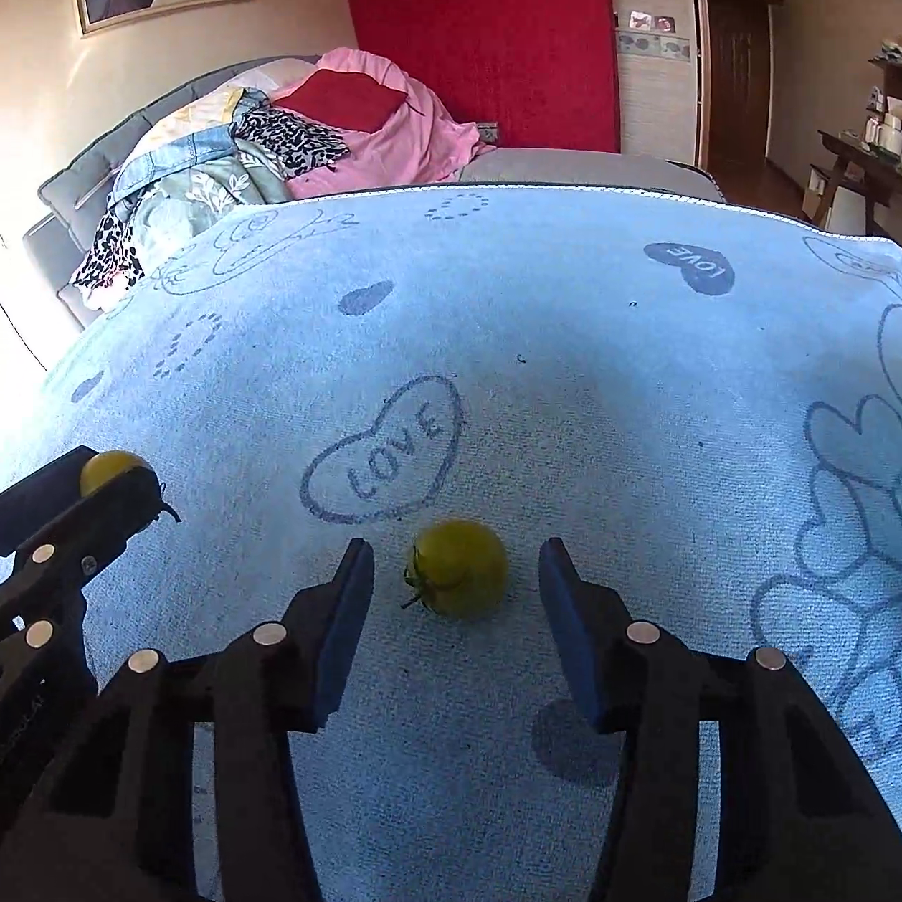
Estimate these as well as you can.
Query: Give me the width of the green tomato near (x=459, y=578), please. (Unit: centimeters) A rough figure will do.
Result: 3 centimeters
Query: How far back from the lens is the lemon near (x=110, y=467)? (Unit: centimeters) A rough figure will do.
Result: 11 centimeters
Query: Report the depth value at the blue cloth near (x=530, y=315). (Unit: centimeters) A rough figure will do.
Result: 22 centimeters
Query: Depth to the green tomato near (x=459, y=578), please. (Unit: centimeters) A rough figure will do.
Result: 12 centimeters
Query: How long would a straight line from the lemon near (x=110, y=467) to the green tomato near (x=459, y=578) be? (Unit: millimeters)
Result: 115 millimeters
